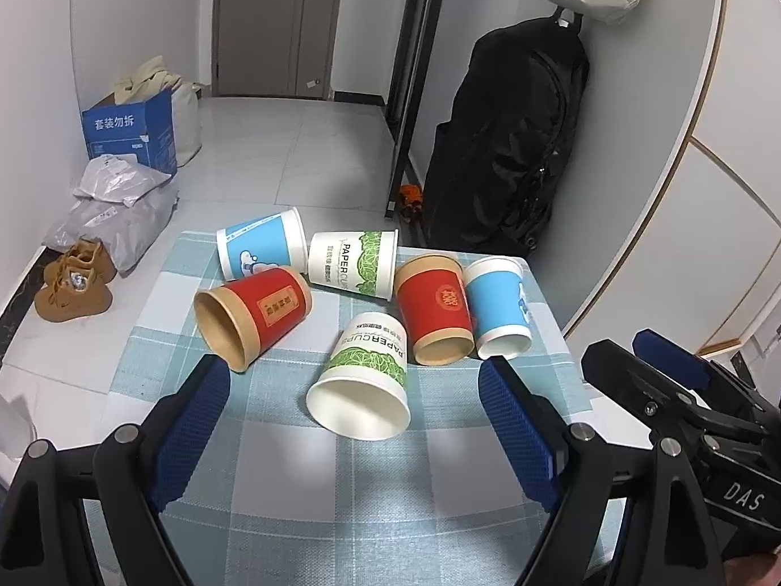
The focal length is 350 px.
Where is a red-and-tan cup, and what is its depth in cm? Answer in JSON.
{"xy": [241, 317], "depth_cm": 23.3}
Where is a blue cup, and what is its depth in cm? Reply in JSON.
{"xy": [494, 285], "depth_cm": 29.7}
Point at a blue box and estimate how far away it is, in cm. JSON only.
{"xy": [141, 129], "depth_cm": 94.1}
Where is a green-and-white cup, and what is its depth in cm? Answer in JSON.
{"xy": [358, 398], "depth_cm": 23.5}
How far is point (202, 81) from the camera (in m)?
2.02
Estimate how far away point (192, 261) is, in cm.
34.8
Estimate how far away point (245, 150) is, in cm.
148.7
